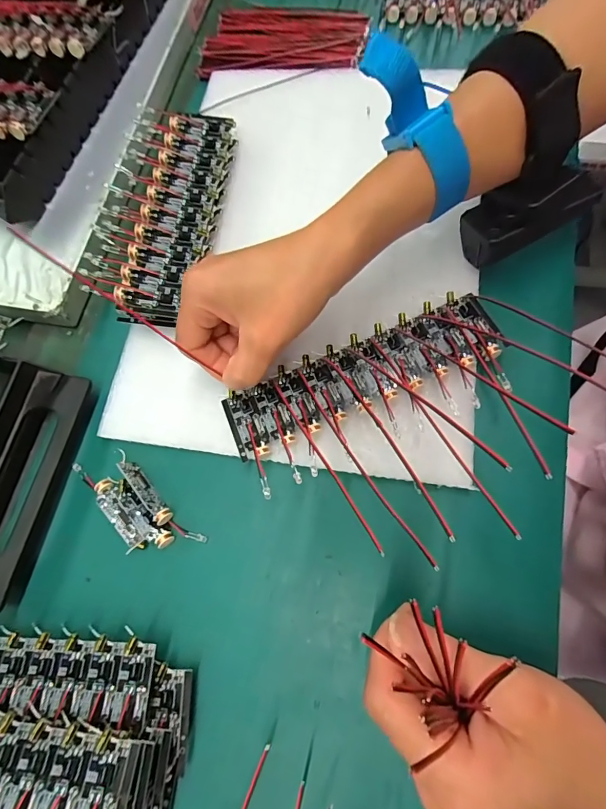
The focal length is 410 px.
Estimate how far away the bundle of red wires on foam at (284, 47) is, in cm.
35.7
